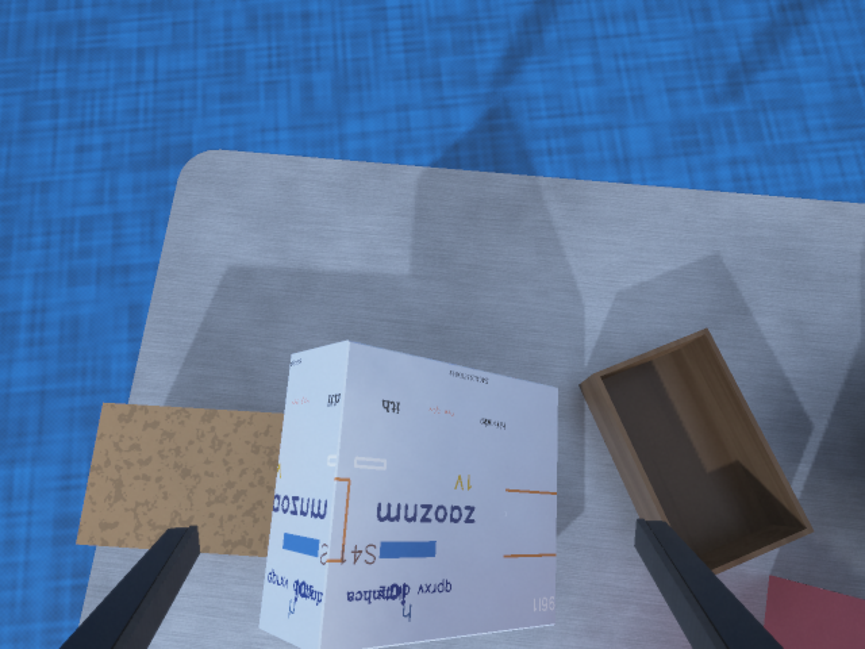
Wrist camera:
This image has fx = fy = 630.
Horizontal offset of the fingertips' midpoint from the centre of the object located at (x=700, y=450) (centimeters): 10.5
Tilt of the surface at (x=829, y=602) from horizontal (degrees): 90
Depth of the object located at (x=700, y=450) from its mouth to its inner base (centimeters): 2.6
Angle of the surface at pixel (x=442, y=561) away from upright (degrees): 49
